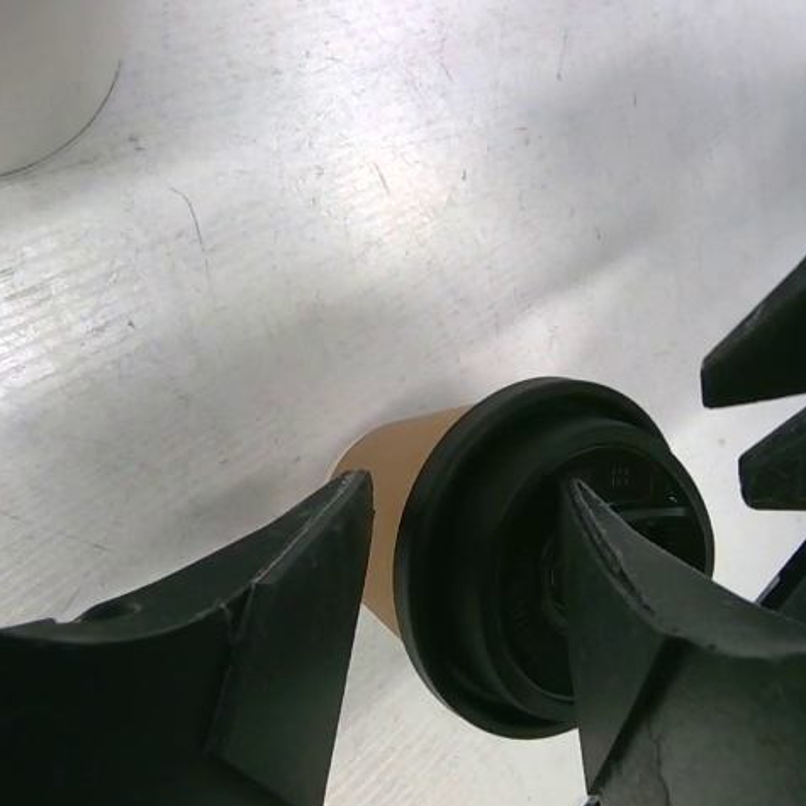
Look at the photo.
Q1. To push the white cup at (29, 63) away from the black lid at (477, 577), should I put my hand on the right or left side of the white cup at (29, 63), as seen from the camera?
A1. Right.

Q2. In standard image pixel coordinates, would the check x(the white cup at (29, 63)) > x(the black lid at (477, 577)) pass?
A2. No.

